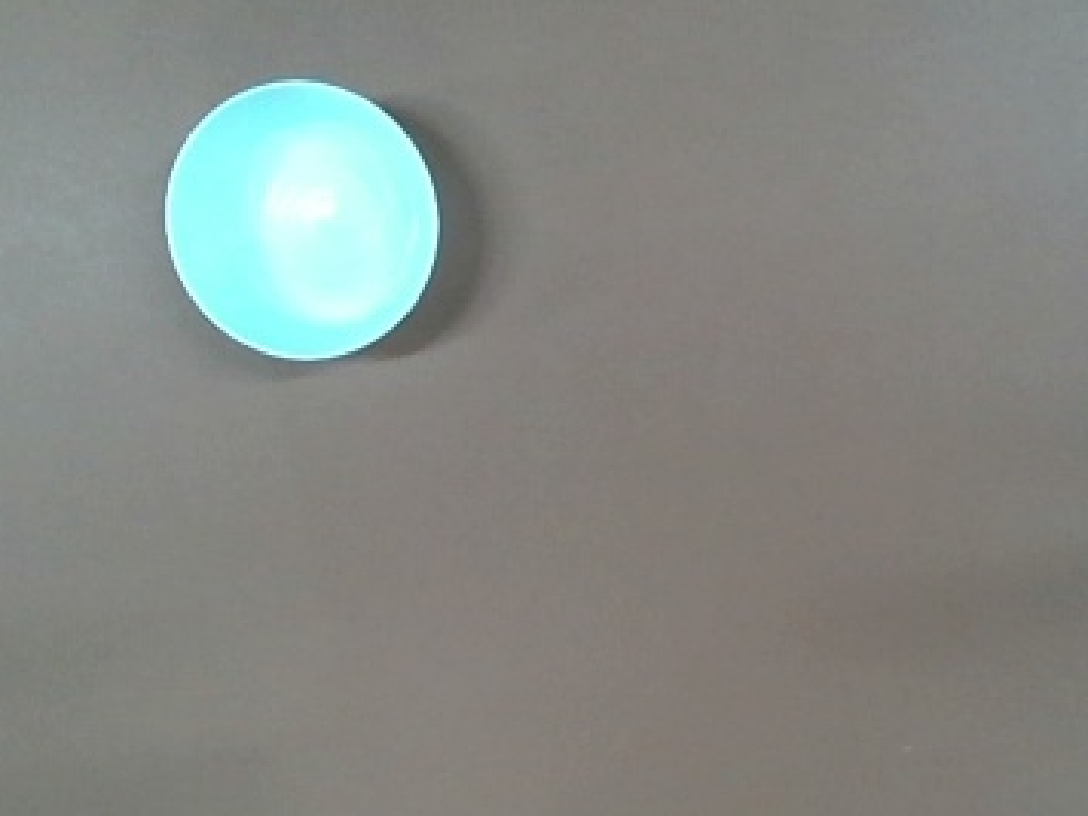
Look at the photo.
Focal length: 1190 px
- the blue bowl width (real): 121 mm
